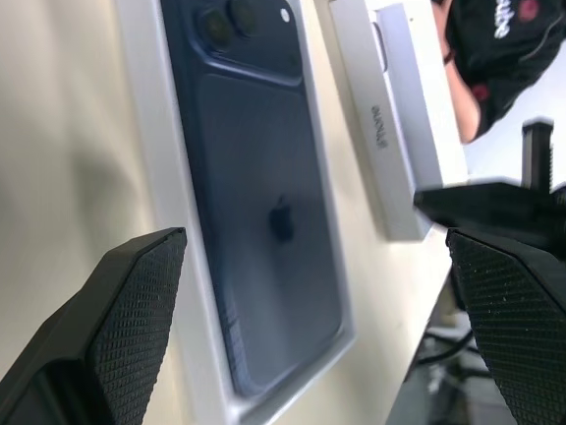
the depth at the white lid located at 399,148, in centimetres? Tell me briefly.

27.5 cm from the camera.

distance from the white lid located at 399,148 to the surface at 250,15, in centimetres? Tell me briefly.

Somewhere around 16.4 cm.

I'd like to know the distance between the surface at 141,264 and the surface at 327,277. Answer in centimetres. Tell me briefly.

Around 11.4 cm.

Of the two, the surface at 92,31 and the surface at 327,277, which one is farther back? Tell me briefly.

The surface at 327,277 is farther.

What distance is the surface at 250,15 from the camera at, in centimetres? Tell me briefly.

Its depth is about 14.6 cm.

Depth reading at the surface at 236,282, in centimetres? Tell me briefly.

12.4 cm from the camera.

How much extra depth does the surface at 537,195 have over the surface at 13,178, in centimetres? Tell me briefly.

The surface at 537,195 is 9.1 cm farther back.

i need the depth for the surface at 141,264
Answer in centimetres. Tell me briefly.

That's 7.4 cm.

